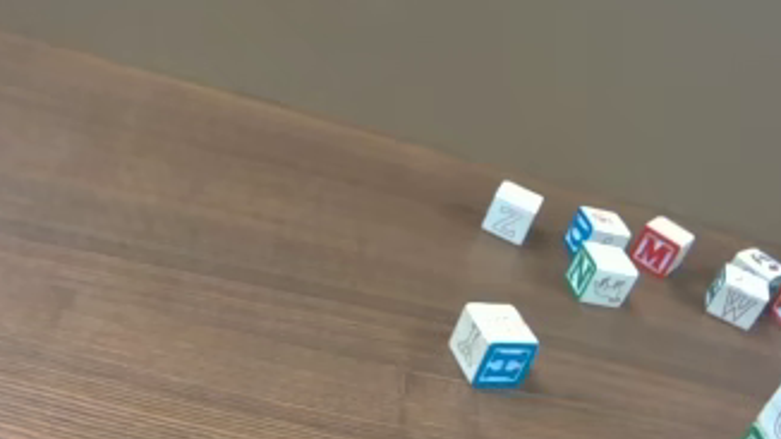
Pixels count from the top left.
Question: If a level laser beam moves upward across the image from its bottom, which of the blue-marked cube at pixel 600,226 or the baseball cube at pixel 492,344 does it cross first?
Answer: the baseball cube

Question: Bucketing x into two bins where bin 0 is the right half, which does the blue-marked cube at pixel 600,226 fall in, column 0 or column 1?
Answer: column 0

Question: If the photo is cropped starting at the lower edge, would the baseball cube at pixel 492,344 be removed before the blue-marked cube at pixel 600,226?
Answer: yes

